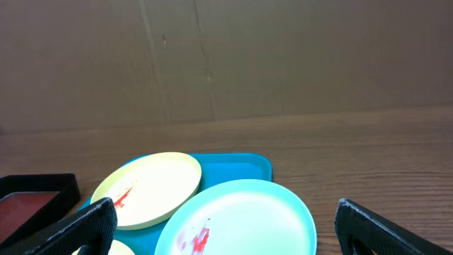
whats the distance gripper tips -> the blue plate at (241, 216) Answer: 23.1 cm
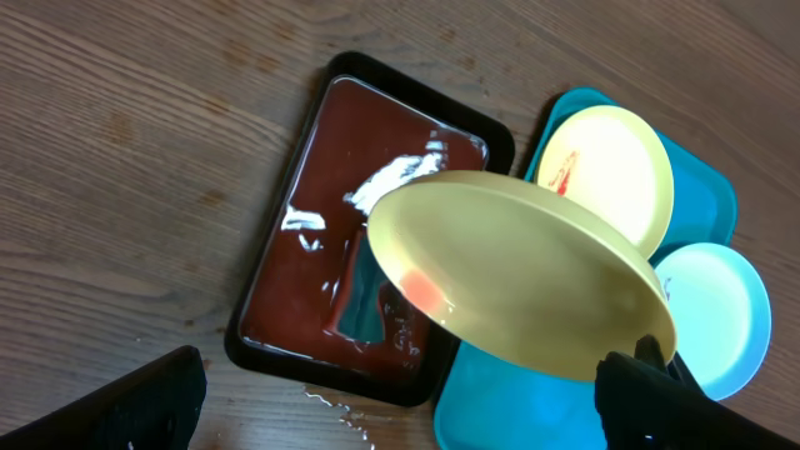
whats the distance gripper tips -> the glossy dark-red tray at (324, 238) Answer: 27.6 cm
